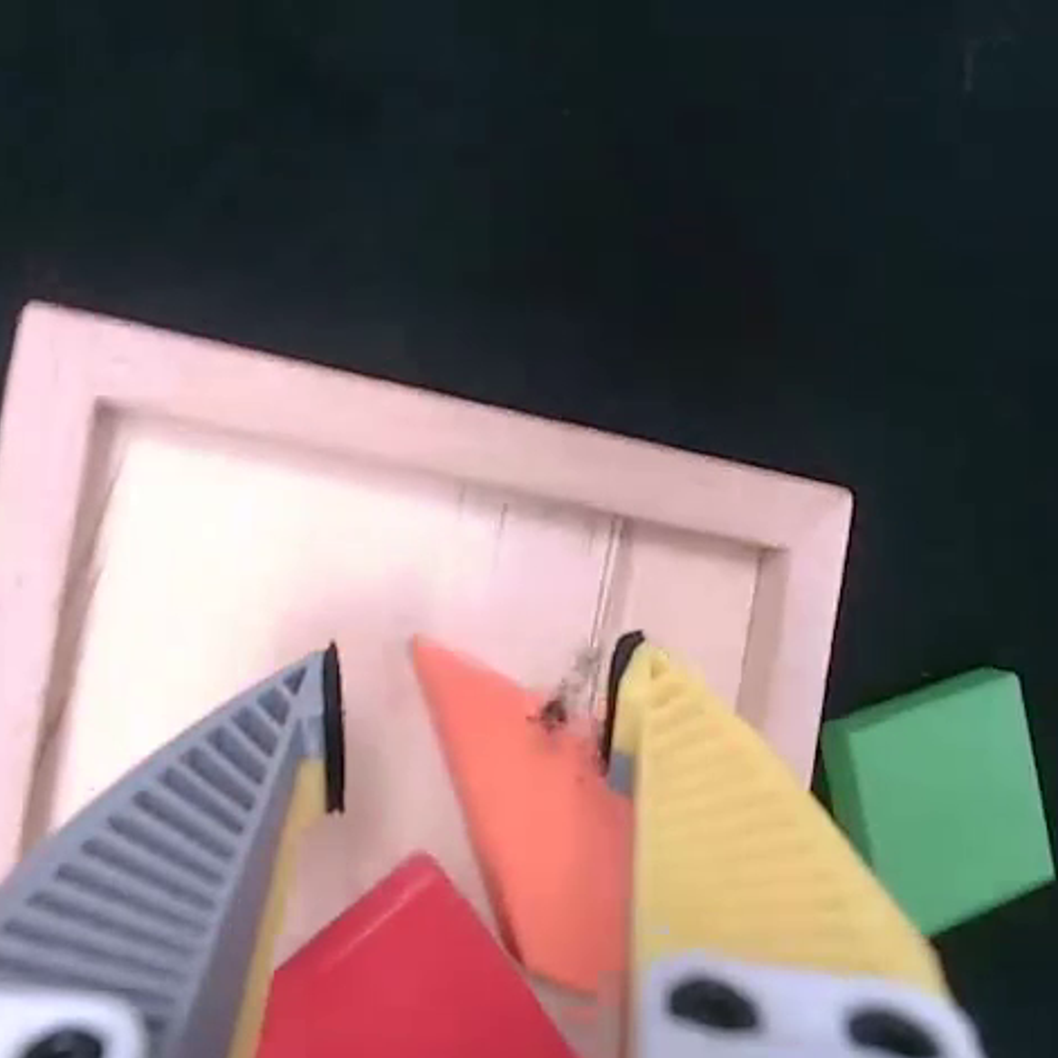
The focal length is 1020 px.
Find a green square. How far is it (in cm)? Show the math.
Location: (935, 787)
Opposite edges: (904, 695), (981, 916)
Apparent size = sqrt((981 - 904)^2 + (916 - 695)^2) = 234 px
Physical size ≈ 3.8 cm
Depth = focal length * physical size / apparent size = 1020 * 3.8 / 234 = 16.6 cm
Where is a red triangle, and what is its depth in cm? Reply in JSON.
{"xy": [407, 989], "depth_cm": 13.9}
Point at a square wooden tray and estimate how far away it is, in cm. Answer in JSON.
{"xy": [441, 418], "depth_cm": 14.5}
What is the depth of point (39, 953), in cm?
8.2
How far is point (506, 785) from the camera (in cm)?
14.5
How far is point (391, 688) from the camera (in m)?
0.146
